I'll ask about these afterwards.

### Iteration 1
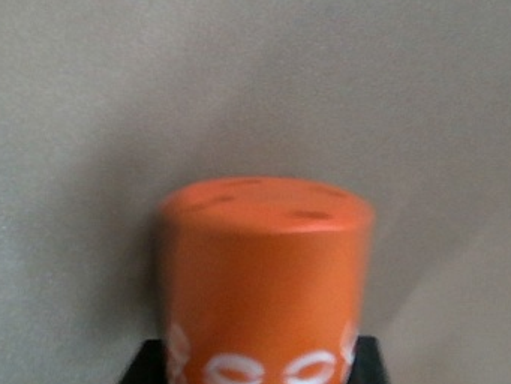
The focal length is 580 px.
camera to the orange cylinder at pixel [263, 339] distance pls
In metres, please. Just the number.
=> 0.123

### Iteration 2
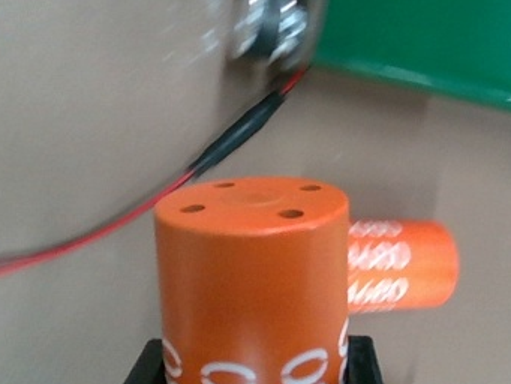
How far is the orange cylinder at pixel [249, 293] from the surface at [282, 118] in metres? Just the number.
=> 0.189
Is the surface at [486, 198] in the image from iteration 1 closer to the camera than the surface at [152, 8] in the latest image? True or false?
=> True

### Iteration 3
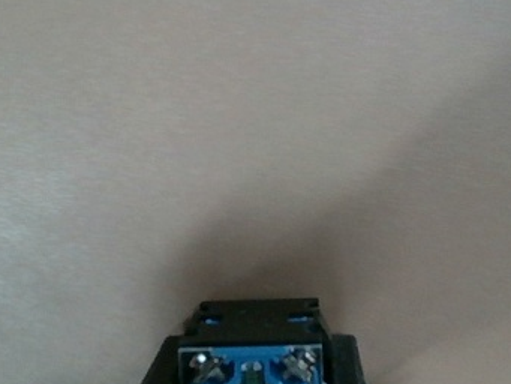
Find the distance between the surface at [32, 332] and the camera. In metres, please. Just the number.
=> 0.164
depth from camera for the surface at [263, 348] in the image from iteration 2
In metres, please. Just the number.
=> 0.119

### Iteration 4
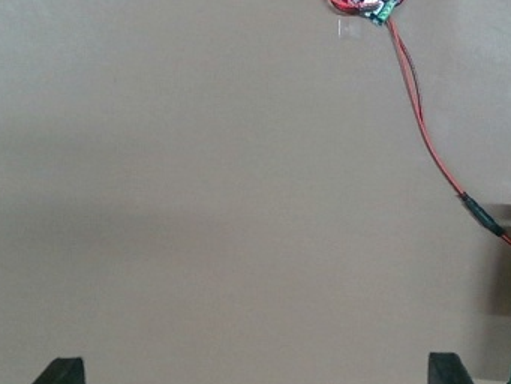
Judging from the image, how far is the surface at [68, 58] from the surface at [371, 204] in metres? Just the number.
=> 0.331
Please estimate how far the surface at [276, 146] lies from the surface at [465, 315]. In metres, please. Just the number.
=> 0.265
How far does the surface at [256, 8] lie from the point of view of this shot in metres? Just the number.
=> 0.549
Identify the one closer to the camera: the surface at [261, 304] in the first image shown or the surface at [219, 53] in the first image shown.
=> surface at [261, 304] in the first image shown
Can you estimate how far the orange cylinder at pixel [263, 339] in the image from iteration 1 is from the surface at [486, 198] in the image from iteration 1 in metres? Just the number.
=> 0.088
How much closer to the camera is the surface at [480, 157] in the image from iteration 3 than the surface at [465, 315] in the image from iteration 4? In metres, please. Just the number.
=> 0.449
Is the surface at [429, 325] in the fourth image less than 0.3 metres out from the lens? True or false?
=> False
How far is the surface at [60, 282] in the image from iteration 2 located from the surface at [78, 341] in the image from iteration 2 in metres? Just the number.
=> 0.031
